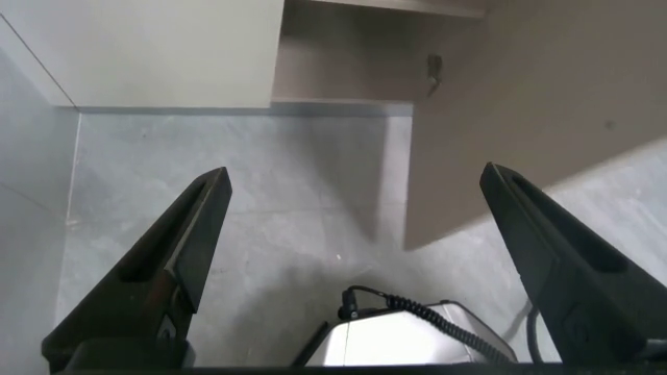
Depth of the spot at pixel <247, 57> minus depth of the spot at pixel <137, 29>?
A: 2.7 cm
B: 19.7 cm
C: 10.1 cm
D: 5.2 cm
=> C: 10.1 cm
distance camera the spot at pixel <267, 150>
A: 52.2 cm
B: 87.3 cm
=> B: 87.3 cm
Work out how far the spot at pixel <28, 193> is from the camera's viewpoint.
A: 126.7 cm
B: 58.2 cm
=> B: 58.2 cm
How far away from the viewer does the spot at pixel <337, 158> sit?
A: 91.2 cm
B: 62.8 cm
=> A: 91.2 cm
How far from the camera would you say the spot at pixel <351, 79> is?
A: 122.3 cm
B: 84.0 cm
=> B: 84.0 cm
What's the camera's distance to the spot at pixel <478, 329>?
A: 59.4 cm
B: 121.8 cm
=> A: 59.4 cm
